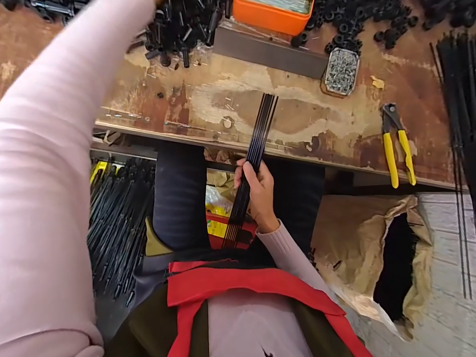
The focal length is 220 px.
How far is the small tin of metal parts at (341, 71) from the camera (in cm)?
43.4
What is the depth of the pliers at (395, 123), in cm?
44.3
